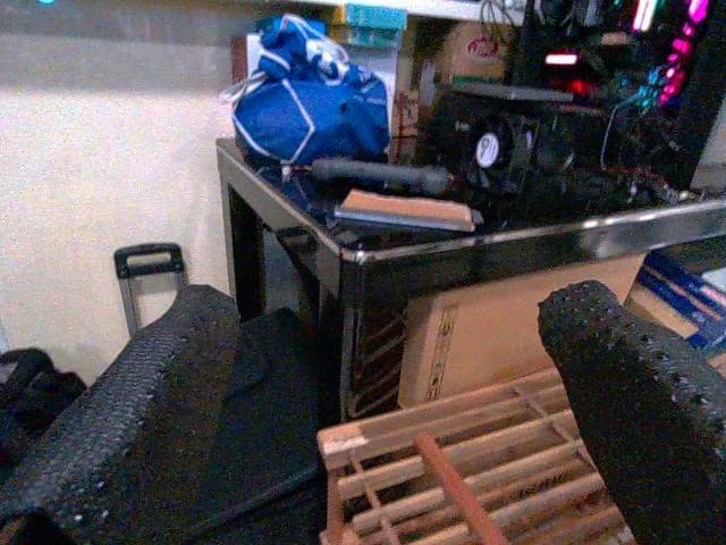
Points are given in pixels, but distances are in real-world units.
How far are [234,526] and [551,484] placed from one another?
437mm

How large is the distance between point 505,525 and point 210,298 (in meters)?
0.45

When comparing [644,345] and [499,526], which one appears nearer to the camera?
[644,345]

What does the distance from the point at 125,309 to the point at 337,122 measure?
2.178ft

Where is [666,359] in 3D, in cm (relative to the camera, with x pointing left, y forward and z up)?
(-4.7, 7.0, -1.5)

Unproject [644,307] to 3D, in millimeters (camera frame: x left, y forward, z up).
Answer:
(-498, 798, -76)

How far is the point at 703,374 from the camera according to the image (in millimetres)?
66

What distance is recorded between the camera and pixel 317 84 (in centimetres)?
77.7

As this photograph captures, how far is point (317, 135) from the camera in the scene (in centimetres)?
73.4

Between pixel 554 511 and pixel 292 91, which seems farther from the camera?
pixel 292 91

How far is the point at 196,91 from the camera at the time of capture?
0.97m

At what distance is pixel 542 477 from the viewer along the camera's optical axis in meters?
0.49

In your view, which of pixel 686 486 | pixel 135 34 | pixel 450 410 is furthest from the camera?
pixel 135 34

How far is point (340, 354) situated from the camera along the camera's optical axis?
538 millimetres

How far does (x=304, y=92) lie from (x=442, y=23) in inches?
16.94

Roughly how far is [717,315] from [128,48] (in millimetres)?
1178

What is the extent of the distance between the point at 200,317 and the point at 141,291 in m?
1.08

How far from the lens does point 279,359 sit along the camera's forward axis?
0.87 metres

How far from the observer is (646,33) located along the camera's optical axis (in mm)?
745

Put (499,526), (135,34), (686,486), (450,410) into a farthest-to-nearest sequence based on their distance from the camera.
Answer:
(135,34)
(450,410)
(499,526)
(686,486)

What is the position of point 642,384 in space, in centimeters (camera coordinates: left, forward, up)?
(-4.4, 7.0, -1.9)

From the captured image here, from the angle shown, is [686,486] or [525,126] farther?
[525,126]

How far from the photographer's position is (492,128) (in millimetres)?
666
